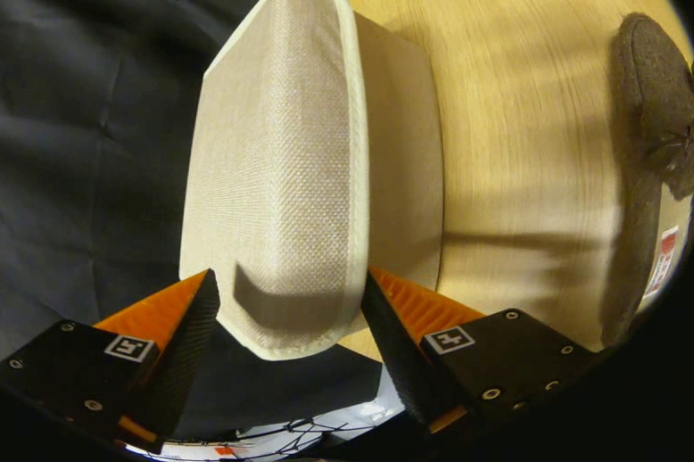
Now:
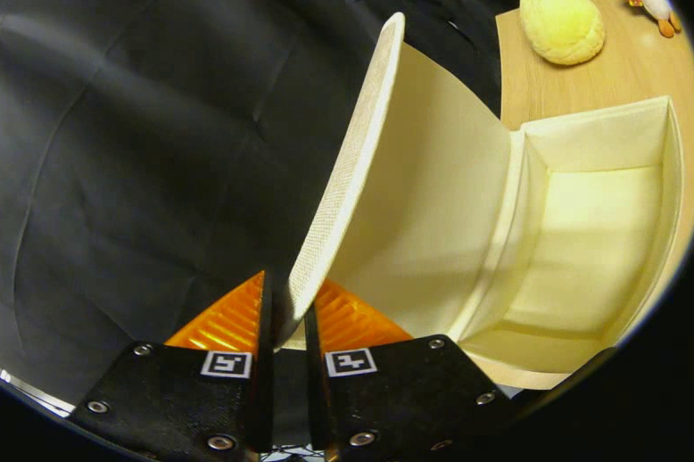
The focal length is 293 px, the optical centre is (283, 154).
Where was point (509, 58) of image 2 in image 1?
hidden
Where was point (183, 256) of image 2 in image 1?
[80, 245]
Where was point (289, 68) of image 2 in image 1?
[121, 76]
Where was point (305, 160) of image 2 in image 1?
[149, 148]
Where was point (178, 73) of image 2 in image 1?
[41, 105]
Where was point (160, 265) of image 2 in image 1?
[67, 256]
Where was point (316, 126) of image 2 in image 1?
[152, 117]
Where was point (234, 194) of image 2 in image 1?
[100, 188]
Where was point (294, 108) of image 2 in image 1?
[131, 108]
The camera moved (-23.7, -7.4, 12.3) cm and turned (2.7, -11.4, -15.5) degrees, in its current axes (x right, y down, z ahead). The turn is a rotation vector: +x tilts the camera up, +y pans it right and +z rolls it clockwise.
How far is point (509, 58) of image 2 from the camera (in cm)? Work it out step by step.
In image 1: hidden, so can't triangulate
Depth: about 45.1 cm
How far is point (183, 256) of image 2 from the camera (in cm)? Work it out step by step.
In image 1: (80, 245)
Lens distortion: too large to triangulate
Depth: about 52.3 cm
